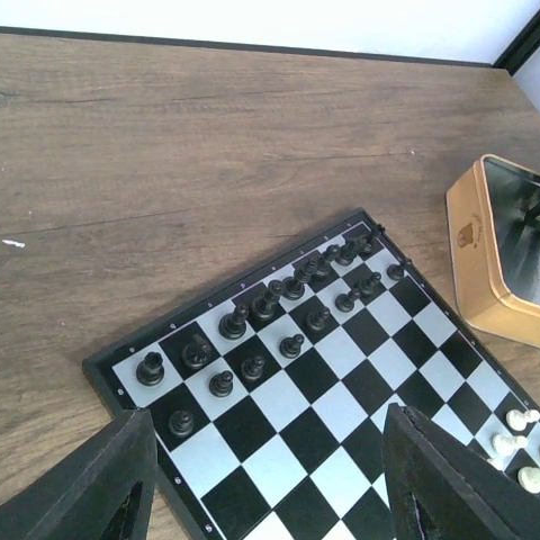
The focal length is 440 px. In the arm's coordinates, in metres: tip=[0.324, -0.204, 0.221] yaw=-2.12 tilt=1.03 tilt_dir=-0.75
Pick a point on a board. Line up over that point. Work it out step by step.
Board: at (279, 461)
Where the gripper would land: (162, 510)
Gap right in the picture ≈ 0.069 m
Gap up in the picture ≈ 0.027 m
Picture right, in the arm's axes = (cos(yaw), sin(yaw)) = (cos(-2.12), sin(-2.12)) = (-0.522, -0.853)
Picture up, in the arm's axes = (-sin(yaw), cos(yaw)) = (0.853, -0.522)
Move = gap right * picture right + gap up * picture up = 0.069 * (-0.522, -0.853) + 0.027 * (0.853, -0.522) = (-0.013, -0.073) m
Goal = tip + move = (0.324, -0.204) + (-0.013, -0.073) = (0.311, -0.277) m
Length of the move = sqrt((-0.013)^2 + (-0.073)^2) = 0.074 m
Lined up before moving (within 0.02 m)? 0.074 >= 0.02, so no
